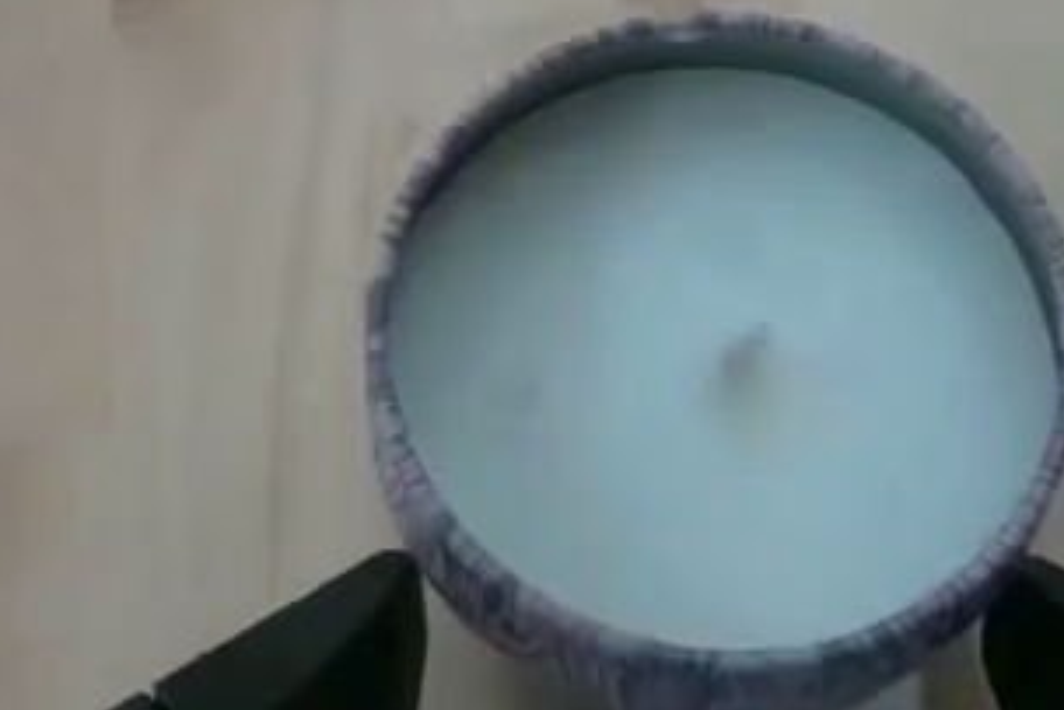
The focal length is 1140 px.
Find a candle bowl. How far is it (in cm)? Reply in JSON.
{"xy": [726, 361], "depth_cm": 9.7}
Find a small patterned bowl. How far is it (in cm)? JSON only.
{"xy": [673, 687], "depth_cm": 8.7}
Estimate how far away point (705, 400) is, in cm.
9.6
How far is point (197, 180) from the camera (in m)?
0.137
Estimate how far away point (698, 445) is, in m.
0.095
